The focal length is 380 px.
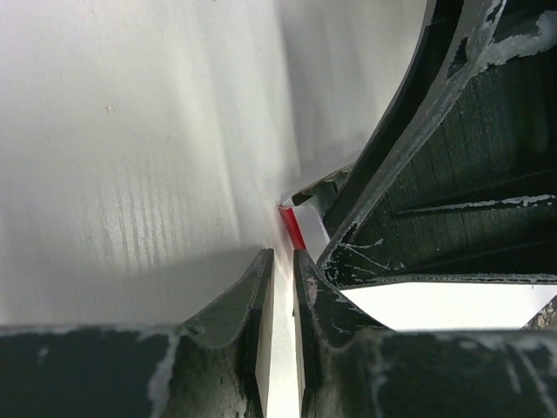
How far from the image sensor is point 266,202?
155 mm

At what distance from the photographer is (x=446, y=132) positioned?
0.100 m

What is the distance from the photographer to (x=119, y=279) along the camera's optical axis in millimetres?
119

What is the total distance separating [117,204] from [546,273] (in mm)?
126

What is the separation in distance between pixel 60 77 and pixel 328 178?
0.356 ft

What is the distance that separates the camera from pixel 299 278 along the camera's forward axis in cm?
11.4

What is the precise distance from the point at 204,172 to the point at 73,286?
0.056 metres

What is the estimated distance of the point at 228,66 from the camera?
0.145 metres

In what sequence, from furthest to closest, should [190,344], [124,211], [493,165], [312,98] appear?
[312,98] → [124,211] → [493,165] → [190,344]

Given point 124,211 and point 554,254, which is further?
point 124,211

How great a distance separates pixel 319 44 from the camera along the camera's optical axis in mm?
175

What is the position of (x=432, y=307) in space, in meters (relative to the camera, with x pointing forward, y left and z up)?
(0.229, -0.095, -0.061)

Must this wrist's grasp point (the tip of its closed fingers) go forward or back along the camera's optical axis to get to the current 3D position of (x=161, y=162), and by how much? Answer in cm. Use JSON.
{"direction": "back", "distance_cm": 2.1}

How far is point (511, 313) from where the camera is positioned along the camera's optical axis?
0.300 m

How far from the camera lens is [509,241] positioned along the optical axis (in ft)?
0.346

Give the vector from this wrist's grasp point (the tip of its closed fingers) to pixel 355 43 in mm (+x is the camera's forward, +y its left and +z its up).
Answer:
(41, -37, 103)

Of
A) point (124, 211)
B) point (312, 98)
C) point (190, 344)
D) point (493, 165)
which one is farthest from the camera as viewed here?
point (312, 98)

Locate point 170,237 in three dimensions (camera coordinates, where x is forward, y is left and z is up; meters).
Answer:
(0.130, 0.037, -0.010)

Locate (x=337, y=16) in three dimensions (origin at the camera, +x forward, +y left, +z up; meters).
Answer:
(0.182, -0.029, 0.094)

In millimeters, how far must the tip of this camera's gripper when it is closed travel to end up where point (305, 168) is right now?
43

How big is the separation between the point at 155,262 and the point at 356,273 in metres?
0.068

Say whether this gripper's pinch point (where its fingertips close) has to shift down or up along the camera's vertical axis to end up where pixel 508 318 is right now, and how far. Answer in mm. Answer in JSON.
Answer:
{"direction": "down", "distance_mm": 69}

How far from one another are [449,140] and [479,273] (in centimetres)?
4.0

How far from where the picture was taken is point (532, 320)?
33.4 cm

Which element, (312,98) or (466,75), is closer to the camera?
(466,75)

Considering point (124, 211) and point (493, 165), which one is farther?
point (124, 211)

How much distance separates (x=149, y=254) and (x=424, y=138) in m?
0.092
